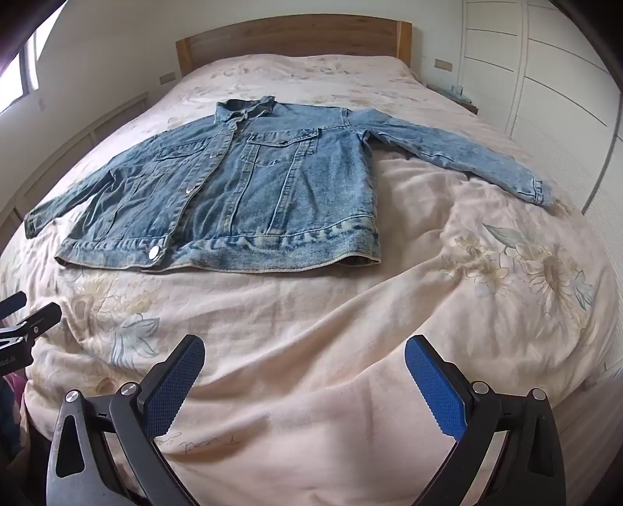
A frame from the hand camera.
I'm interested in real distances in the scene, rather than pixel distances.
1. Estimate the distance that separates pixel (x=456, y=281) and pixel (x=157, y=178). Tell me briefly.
Around 44.2 cm, point to point.
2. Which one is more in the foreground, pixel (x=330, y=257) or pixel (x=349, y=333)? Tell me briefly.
Pixel (x=349, y=333) sits closer.
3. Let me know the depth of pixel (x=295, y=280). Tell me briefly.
Approximately 20.6 cm.
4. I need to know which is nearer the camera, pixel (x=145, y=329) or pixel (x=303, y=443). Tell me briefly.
The closer one is pixel (x=303, y=443).
